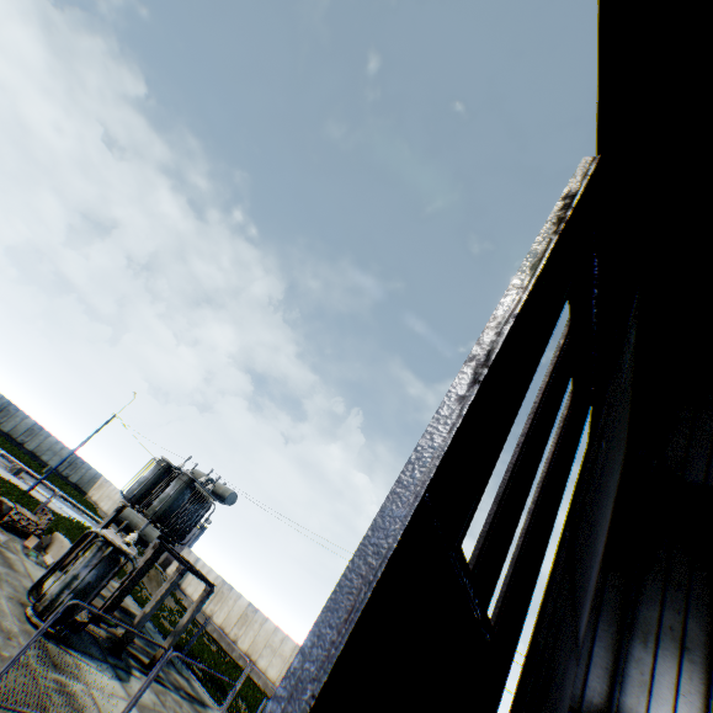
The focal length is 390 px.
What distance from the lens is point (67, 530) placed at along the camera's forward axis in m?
25.5

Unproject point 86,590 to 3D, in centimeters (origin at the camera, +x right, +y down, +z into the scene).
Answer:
(-902, 782, 1297)

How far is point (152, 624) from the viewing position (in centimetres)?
2221

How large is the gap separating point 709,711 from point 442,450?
1013 cm

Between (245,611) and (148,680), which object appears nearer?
(148,680)

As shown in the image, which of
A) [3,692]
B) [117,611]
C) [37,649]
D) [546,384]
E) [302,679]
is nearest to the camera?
[302,679]

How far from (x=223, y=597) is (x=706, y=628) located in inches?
1458

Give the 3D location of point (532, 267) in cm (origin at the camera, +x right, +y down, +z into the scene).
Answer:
(179, -90, 406)

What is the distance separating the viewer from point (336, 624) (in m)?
2.18

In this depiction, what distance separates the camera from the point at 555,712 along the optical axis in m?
5.04

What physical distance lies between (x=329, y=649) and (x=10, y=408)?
6048 centimetres

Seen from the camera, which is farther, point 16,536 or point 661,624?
point 16,536

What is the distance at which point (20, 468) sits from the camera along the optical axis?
31.1m

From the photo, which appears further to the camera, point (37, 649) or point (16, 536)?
point (16, 536)

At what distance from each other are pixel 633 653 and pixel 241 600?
1349 inches

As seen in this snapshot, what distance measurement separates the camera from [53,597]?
41.2 feet

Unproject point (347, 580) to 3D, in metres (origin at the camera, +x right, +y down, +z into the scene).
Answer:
(-0.05, 1.32, 2.33)

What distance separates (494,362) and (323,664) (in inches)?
93.9

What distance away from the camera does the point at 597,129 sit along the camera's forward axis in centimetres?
532

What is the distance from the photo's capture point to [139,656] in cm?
1645

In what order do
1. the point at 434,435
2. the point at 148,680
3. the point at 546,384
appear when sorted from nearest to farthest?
1. the point at 434,435
2. the point at 546,384
3. the point at 148,680

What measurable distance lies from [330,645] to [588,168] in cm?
611

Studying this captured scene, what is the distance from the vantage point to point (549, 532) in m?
6.46
